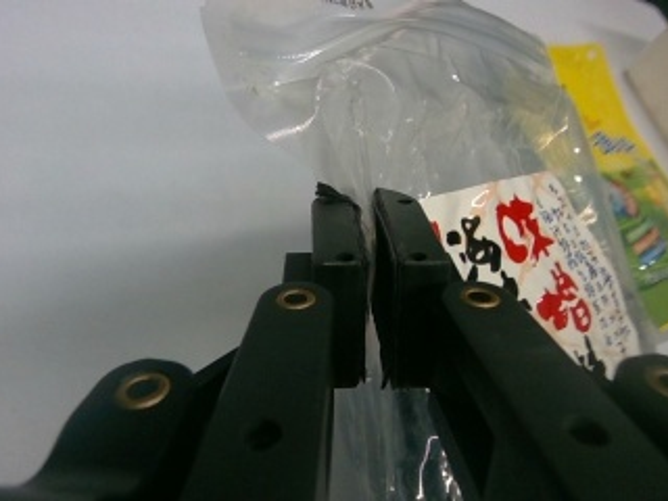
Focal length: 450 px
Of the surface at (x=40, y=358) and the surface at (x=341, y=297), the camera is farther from the surface at (x=40, y=358).
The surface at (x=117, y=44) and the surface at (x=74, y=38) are 0.6 in apart.
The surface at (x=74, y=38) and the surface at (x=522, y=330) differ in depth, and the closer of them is the surface at (x=522, y=330).
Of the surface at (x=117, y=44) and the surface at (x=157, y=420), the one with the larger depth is the surface at (x=117, y=44).
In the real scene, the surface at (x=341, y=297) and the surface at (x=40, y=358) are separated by 3.3 in, point to point.
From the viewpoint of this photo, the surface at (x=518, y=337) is 2.7 in away.
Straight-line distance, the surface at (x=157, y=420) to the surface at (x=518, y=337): 2.0 in.
